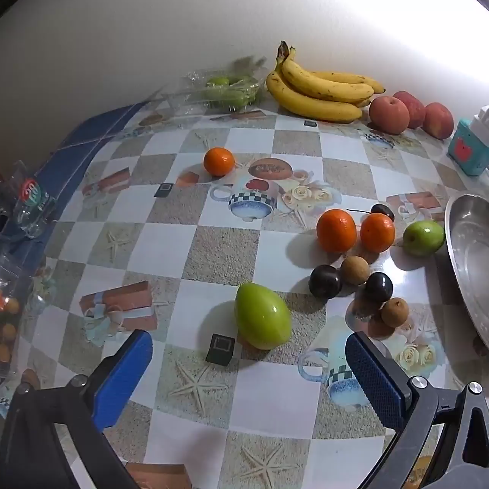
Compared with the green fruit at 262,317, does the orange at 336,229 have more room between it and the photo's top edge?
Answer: no
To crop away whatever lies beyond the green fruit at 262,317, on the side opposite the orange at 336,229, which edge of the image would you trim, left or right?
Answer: left
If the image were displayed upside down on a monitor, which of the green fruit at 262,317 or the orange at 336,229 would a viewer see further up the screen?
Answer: the green fruit
